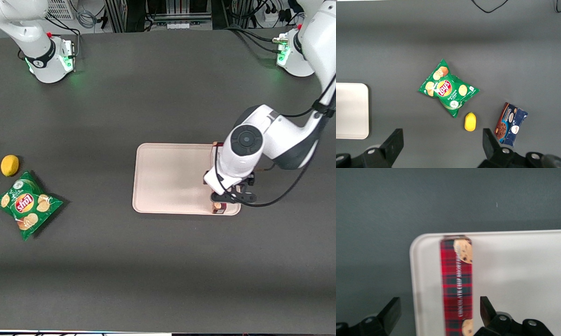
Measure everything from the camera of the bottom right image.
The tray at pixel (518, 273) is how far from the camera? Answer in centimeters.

23.9

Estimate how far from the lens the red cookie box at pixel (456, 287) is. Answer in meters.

0.157

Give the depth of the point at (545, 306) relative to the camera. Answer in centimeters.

24.9

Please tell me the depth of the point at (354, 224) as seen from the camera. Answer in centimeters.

22.9

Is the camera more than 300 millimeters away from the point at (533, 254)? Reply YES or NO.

NO

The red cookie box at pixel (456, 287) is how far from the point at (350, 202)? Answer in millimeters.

222

